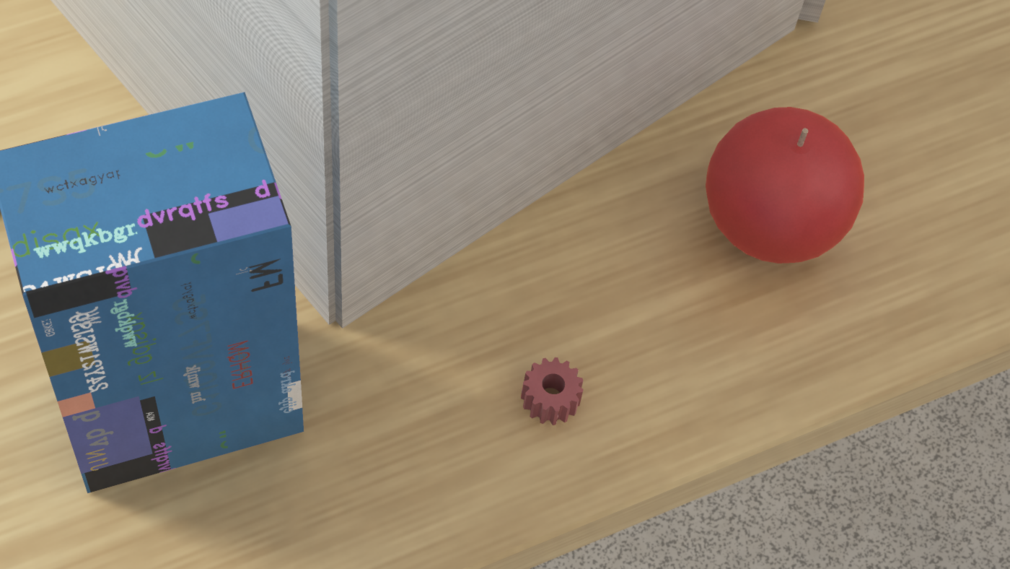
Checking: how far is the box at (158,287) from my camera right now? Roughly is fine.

Approx. 61 centimetres.

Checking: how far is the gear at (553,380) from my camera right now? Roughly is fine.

Approx. 75 centimetres.

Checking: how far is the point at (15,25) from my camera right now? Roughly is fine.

Approx. 84 centimetres.

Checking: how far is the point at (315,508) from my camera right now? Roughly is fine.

Approx. 73 centimetres.

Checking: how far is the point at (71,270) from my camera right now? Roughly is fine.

Approx. 59 centimetres.

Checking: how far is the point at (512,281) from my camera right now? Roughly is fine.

Approx. 79 centimetres.

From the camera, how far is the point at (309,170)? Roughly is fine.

Approx. 68 centimetres.

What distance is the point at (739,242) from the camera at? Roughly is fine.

Approx. 77 centimetres.

